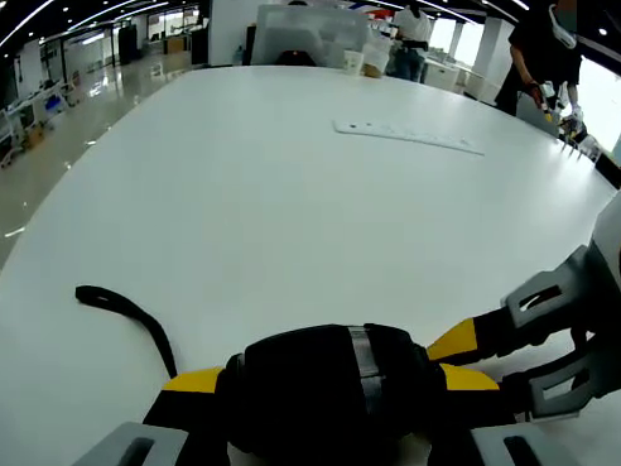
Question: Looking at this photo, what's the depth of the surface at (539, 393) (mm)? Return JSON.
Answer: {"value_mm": 76}

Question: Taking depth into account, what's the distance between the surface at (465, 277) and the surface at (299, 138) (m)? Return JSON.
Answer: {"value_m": 0.29}

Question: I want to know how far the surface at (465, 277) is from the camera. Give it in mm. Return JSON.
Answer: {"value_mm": 212}

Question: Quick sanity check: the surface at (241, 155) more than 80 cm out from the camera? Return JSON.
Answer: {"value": false}

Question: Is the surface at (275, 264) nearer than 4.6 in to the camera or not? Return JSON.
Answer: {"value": false}

